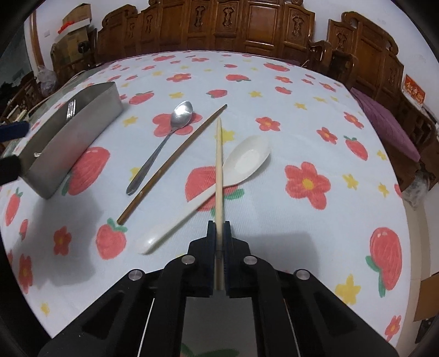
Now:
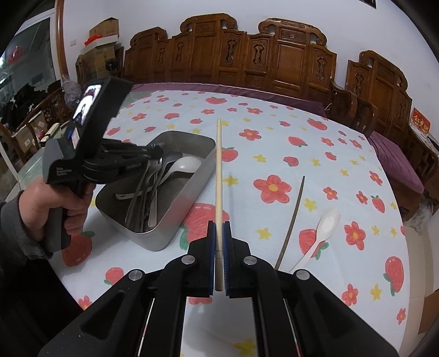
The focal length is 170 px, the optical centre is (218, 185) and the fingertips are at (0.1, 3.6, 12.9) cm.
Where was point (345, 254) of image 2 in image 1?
[281, 213]
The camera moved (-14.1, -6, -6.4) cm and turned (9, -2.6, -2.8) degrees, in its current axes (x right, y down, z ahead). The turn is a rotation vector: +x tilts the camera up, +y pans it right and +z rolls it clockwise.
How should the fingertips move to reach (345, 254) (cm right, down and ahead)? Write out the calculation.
Same point in image 1: (281, 213)
Lens distortion: too large to triangulate
Estimated depth ≈ 19.4 cm
Right of the camera ≈ 19.9 cm
Down from the camera ≈ 10.8 cm
From the fingertips = (right, down, depth) − fingertips = (19.9, 10.8, 19.4) − (0.1, 3.6, 12.9) = (19.8, 7.2, 6.5) cm
Is that point where the fingertips would close? no
